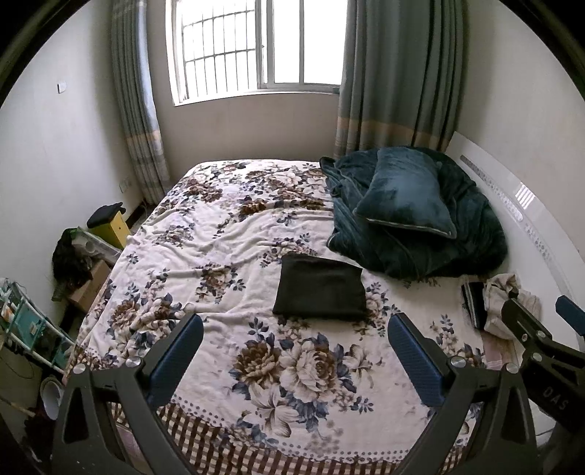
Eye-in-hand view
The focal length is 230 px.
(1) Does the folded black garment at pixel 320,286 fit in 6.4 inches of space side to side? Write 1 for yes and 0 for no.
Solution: 0
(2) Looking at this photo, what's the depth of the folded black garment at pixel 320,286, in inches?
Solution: 29.6
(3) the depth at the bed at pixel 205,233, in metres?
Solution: 0.891
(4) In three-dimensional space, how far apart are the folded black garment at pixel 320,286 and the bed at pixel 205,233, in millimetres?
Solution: 518
